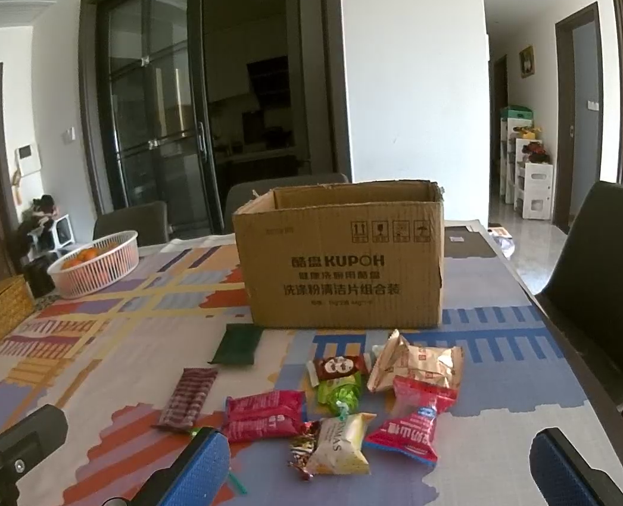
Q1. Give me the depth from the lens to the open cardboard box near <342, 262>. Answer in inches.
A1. 15.6 inches

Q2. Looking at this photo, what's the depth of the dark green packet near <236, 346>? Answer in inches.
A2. 16.3 inches

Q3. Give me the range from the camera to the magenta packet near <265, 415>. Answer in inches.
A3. 11.4 inches

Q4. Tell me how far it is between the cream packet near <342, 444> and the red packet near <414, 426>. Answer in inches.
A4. 2.2 inches

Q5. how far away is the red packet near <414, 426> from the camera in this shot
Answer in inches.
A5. 9.5 inches

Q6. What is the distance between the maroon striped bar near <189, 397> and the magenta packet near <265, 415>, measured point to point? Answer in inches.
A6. 3.9 inches

